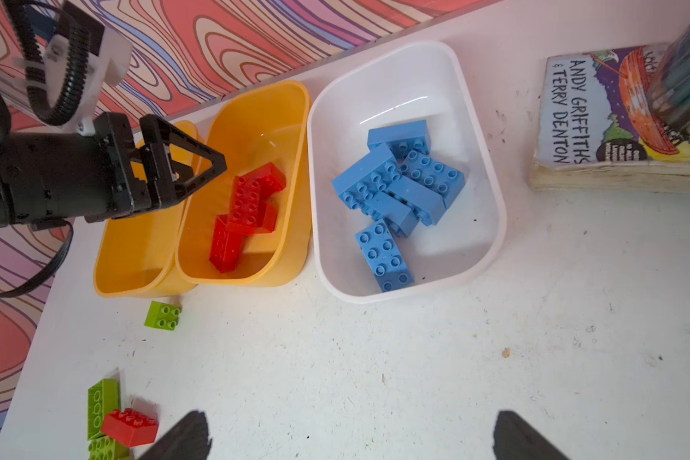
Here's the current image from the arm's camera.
> Sorting objects by depth in ascending order, with depth measured from the camera, which comes last, the small green brick located at (163, 315) or the book located at (616, 120)?
A) the book
B) the small green brick
B
> Swiping the small green brick located at (163, 315) toward the gripper: right or left, from the camera's view?
A) left
B) right
B
> Turning the camera which way, left or right, would succeed in moving the book located at (616, 120) toward the centre of the frame?
A) left
B) right
B
> Is it accurate to tell a viewer of this photo that the book located at (616, 120) sits on the right side of the small green brick located at (163, 315)?
A) no
B) yes
B
